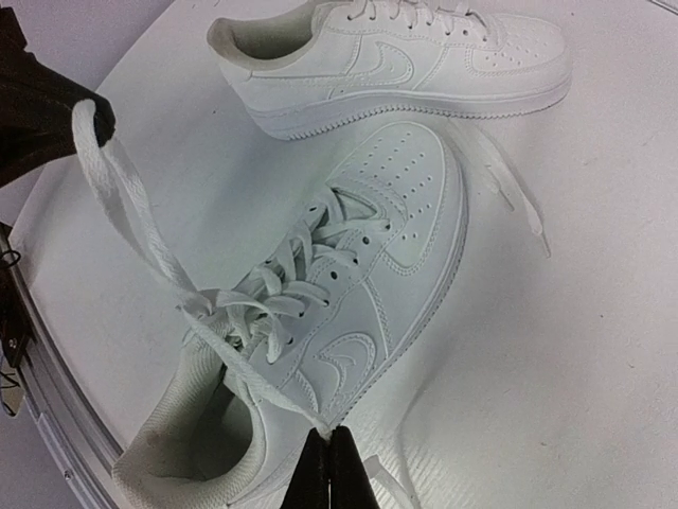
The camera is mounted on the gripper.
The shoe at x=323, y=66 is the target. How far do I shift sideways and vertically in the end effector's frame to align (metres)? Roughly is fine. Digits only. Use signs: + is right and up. -0.01, 0.10
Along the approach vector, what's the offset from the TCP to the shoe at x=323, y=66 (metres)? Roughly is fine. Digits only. 0.20
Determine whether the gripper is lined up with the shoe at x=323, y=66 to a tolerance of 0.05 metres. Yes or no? no
